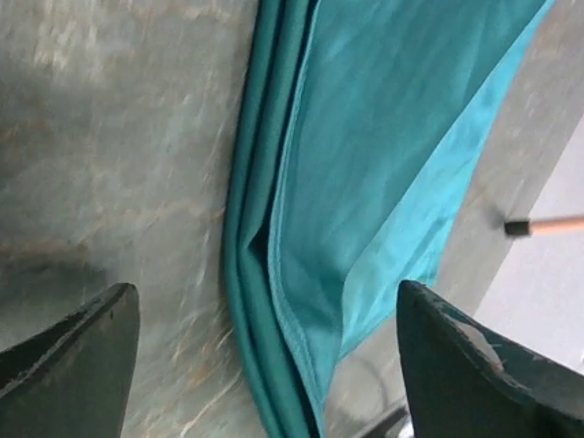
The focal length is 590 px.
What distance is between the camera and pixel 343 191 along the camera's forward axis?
0.723ft

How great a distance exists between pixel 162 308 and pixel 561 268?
69.2 cm

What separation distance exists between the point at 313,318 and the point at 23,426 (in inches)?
6.01

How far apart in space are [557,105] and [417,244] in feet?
0.944

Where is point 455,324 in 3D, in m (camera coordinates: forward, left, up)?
(0.112, -0.031, -0.020)

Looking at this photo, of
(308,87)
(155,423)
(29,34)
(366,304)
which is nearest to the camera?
(29,34)

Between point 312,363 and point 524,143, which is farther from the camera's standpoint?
point 524,143

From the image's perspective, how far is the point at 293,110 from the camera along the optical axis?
16.3cm

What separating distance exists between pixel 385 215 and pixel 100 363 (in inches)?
6.93

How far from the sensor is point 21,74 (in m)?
0.102

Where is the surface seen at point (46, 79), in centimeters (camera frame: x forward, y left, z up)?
(10.7, 4.5, 2.6)

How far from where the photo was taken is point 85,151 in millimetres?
122

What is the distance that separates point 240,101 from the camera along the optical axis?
6.19 inches

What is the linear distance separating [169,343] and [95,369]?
0.078 metres

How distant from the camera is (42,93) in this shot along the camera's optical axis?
0.108m

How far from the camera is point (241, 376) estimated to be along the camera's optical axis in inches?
9.67

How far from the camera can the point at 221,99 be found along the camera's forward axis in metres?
0.151

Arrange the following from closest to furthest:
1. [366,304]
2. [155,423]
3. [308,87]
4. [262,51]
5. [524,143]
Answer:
[262,51]
[308,87]
[155,423]
[366,304]
[524,143]

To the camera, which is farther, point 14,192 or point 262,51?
point 262,51

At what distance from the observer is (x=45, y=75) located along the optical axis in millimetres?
106

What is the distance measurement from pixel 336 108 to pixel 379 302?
0.553 ft

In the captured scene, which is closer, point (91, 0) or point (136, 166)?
point (91, 0)

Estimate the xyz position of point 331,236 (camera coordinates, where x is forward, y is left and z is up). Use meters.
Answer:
(0.228, -0.015, -0.007)
